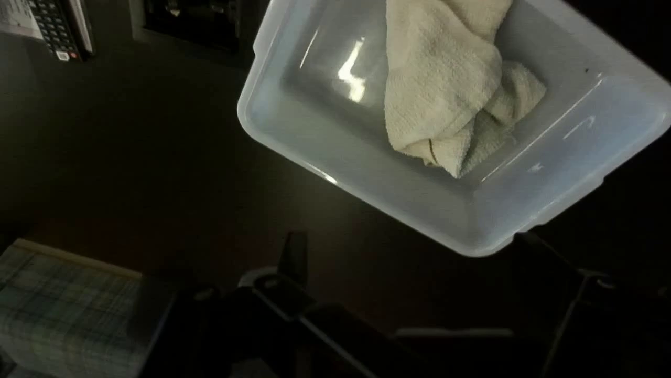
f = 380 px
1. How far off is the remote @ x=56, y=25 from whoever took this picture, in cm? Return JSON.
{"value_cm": 48.2}
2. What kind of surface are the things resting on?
A dark, smooth tabletop
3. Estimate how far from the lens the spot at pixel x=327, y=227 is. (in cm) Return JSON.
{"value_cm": 64.1}
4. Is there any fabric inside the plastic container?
Yes, a pale cloth is lying in the container.
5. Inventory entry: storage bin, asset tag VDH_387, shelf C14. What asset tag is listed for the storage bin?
The storage bin's asset tag is VDH_387.
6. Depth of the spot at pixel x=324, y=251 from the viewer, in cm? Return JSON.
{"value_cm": 67.9}
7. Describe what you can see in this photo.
A translucent whitish plastic bin holding a crumpled cream-coloured cloth sits on a dark surface. A black remote is at the top left, and something with a plaid pattern is at the lower left. Dark gripper parts show along the bottom edge, and the scene is dimly lit.
